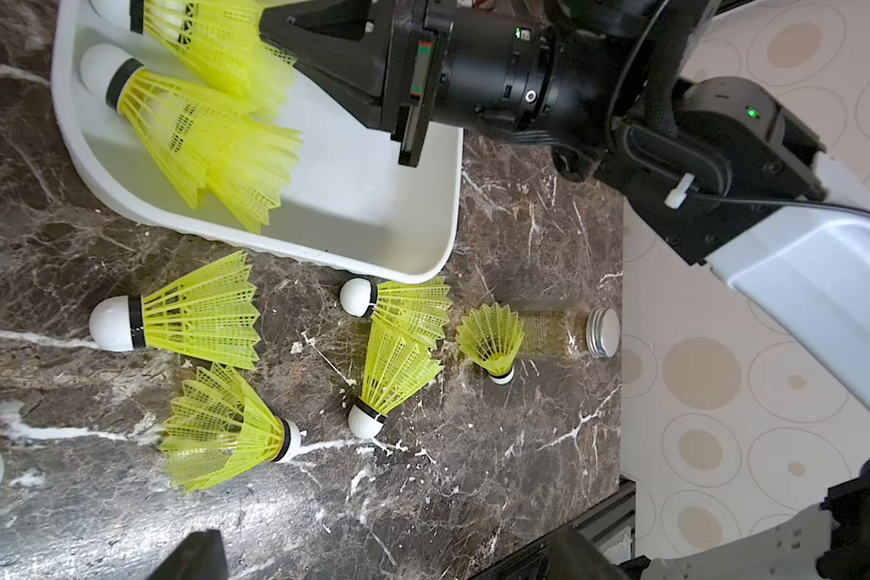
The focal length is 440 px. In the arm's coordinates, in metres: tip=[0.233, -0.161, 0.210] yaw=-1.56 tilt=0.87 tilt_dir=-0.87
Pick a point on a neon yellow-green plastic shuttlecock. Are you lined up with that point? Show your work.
Neon yellow-green plastic shuttlecock: pixel (221, 421)
Where the gripper would land if it went straight down: (137, 411)
Offset right in the image ≈ 0.047 m
Offset up in the image ≈ -0.012 m
Image right, in the arm's axes = (cos(yaw), sin(yaw)) = (cos(-1.56), sin(-1.56)) = (0.011, -1.000)
Image up, in the arm's axes = (-sin(yaw), cos(yaw)) = (1.000, 0.011)
Move = offset right * image right + offset up * image up = 0.047 * (0.011, -1.000) + (-0.012) * (1.000, 0.011) = (-0.011, -0.047) m
New position = tip + move = (0.233, -0.161) + (-0.011, -0.047) = (0.222, -0.208) m
Length of the move = sqrt((-0.011)^2 + (-0.047)^2) = 0.048 m
Lined up (within 0.02 m)? 0.048 >= 0.02, so no
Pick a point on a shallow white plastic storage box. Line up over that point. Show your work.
Shallow white plastic storage box: pixel (366, 215)
Where the gripper would land if it went straight down: (137, 411)
Offset right in the image ≈ 0.160 m
Offset up in the image ≈ 0.124 m
Image right, in the arm's axes = (cos(yaw), sin(yaw)) = (cos(-1.56), sin(-1.56)) = (0.011, -1.000)
Image up, in the arm's axes = (-sin(yaw), cos(yaw)) = (1.000, 0.011)
Move = offset right * image right + offset up * image up = 0.160 * (0.011, -1.000) + 0.124 * (1.000, 0.011) = (0.126, -0.159) m
New position = tip + move = (0.233, -0.161) + (0.126, -0.159) = (0.359, -0.320) m
Length of the move = sqrt(0.126^2 + (-0.159)^2) = 0.203 m
Already lined up (within 0.02 m)? 0.203 >= 0.02, so no
